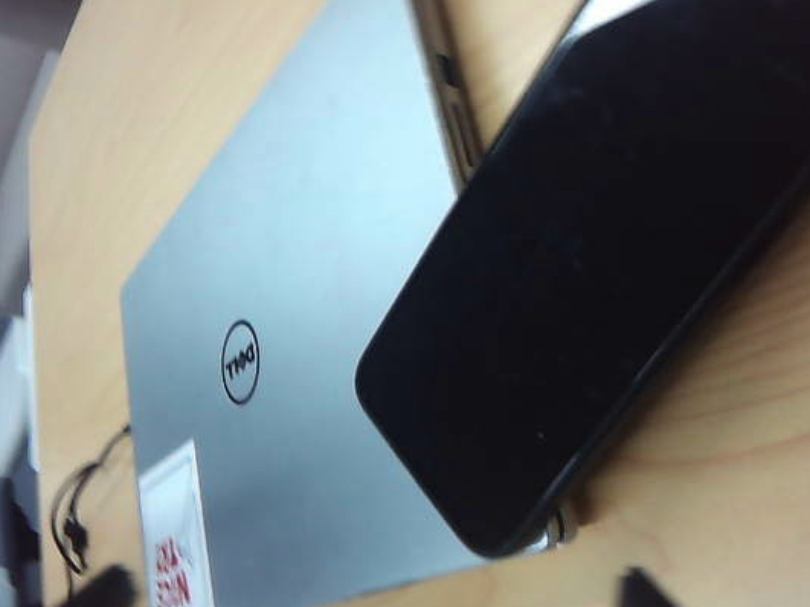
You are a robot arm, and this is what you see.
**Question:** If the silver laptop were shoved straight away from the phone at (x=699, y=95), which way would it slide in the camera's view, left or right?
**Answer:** left

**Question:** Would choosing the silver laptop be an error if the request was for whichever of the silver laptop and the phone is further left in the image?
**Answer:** no

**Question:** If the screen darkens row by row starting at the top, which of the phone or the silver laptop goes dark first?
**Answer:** the phone

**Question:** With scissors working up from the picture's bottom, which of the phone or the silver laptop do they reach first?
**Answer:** the silver laptop

